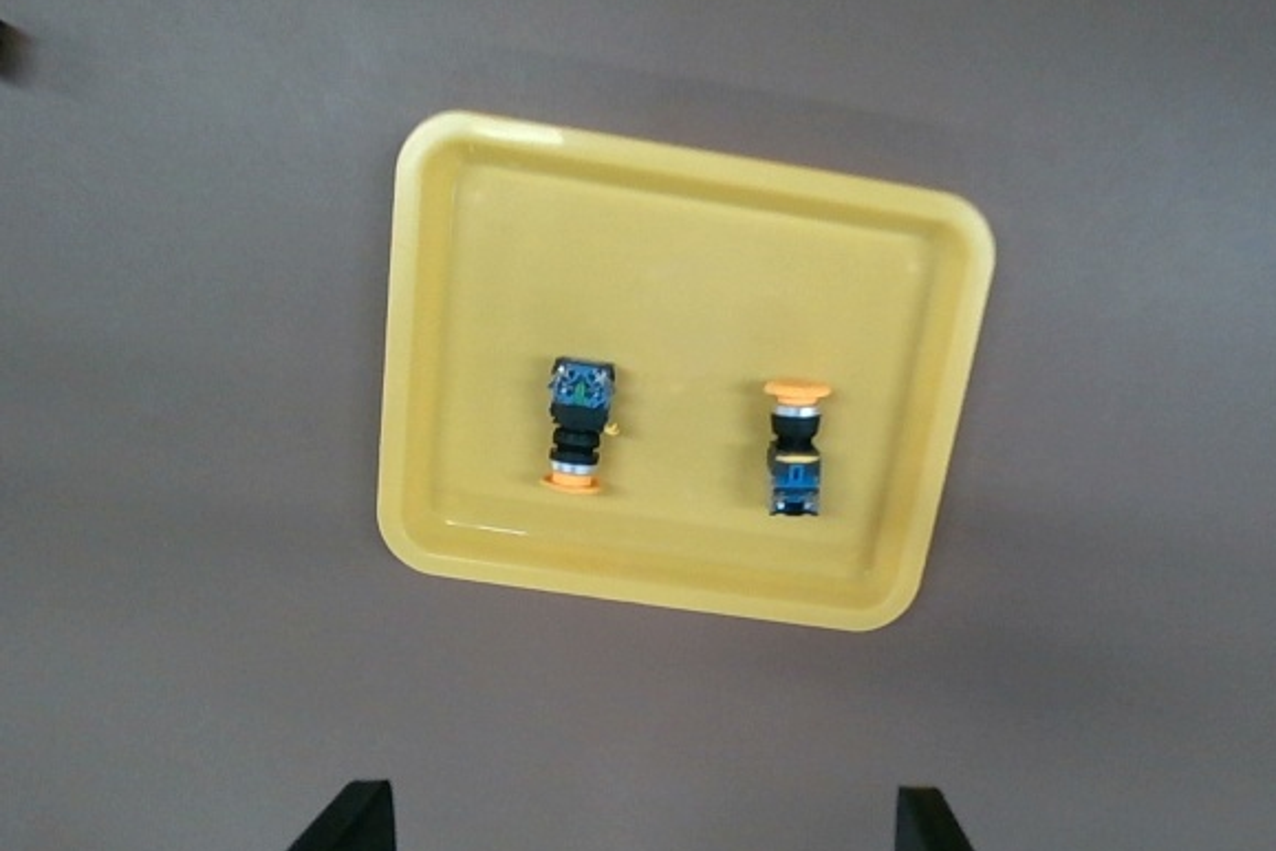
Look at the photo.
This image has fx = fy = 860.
Query: 0.6 meters wide hole, the yellow tray seen at (701, 272) pass or not
Reply YES or NO.
Result: YES.
Query: From the camera, how far is the yellow tray seen at (701, 272), in metres?
Result: 0.499 meters.
